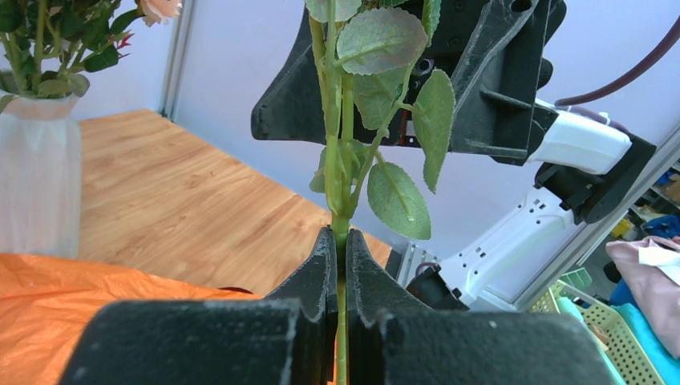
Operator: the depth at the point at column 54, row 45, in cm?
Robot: 28.7 cm or so.
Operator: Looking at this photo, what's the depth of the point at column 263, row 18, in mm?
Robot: 767 mm, roughly.
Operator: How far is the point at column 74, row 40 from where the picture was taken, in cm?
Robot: About 29.2 cm.
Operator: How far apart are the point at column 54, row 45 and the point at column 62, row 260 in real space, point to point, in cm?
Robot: The distance is about 24.8 cm.
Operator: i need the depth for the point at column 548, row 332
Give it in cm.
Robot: 3.3 cm.
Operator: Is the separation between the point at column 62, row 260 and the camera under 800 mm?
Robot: yes
